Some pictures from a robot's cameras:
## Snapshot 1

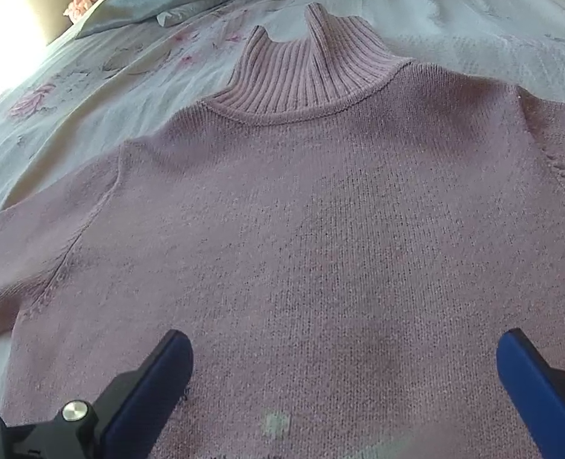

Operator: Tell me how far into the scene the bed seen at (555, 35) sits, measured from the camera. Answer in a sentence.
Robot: The bed seen at (555, 35) has a depth from the camera of 35.2 centimeters.
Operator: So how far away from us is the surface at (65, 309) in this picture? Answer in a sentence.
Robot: The surface at (65, 309) is at a depth of 22.5 centimeters.
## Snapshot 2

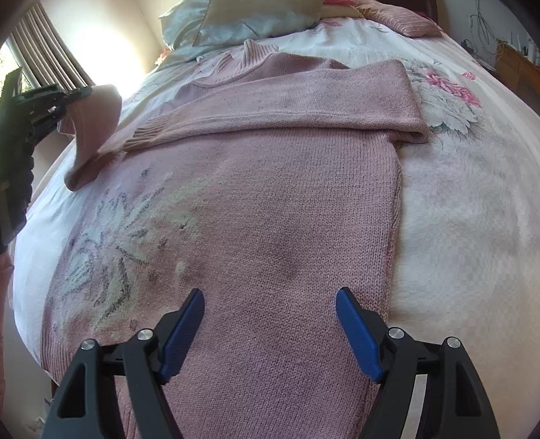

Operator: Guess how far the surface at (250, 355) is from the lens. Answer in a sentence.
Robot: The photo places the surface at (250, 355) at a depth of 11.7 centimeters.
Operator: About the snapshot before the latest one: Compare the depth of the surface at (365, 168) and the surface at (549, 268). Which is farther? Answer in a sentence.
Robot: Of the pair the surface at (365, 168) and the surface at (549, 268), the one farther out is the surface at (365, 168).
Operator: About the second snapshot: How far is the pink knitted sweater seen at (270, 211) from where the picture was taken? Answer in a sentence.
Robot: The distance from the camera to the pink knitted sweater seen at (270, 211) is 16.5 centimeters.
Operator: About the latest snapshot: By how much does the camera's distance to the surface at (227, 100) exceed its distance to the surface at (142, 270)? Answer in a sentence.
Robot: Behind the surface at (142, 270), at a greater camera distance, sits the surface at (227, 100), by 9.2 centimeters.
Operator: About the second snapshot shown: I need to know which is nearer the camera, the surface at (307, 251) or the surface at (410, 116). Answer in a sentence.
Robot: The surface at (307, 251) and the surface at (410, 116) differ in depth, and the closer of them is the surface at (307, 251).
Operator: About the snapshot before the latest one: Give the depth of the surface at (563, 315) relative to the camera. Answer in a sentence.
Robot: In camera coordinates, the surface at (563, 315) has a depth of 14.9 centimeters.
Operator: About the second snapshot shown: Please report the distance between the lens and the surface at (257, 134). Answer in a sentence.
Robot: The distance between the camera and the surface at (257, 134) comes out to 21.7 centimeters.
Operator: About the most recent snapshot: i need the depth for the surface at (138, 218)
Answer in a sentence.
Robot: From where the picture was taken, the surface at (138, 218) is about 20.8 centimeters away.
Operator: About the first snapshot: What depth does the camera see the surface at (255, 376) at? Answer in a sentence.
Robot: The estimated depth of the surface at (255, 376) from the camera is 17.5 centimeters.
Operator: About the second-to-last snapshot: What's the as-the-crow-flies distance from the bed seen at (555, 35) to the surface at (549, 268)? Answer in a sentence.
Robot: The distance separating the bed seen at (555, 35) and the surface at (549, 268) is roughly 40.7 centimeters.
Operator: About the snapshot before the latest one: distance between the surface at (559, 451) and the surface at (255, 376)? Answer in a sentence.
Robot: The straight-line distance between the surface at (559, 451) and the surface at (255, 376) is 14.3 centimeters.
